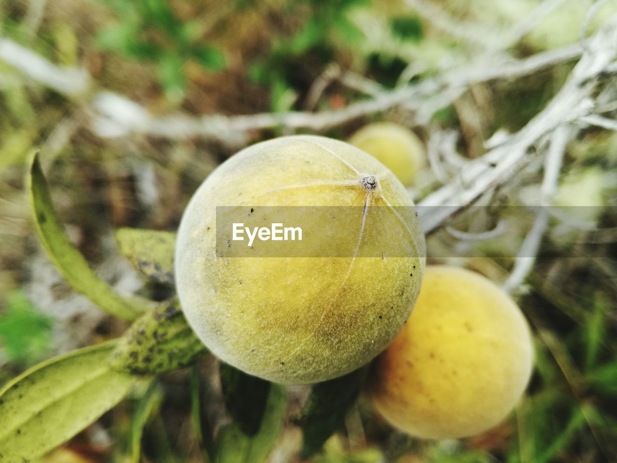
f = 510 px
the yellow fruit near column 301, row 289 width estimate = 26 mm
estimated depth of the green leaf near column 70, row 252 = 70 mm
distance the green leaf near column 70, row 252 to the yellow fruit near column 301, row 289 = 37 mm
